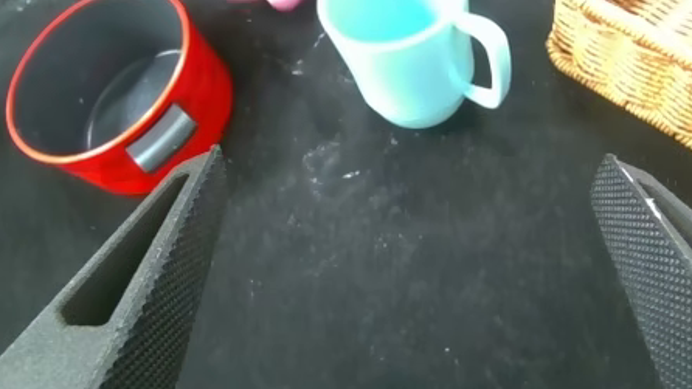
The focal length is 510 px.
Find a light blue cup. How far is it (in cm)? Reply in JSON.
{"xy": [397, 20], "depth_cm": 30.7}
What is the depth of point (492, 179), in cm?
30.9
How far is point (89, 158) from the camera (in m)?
0.317
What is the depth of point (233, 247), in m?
0.341
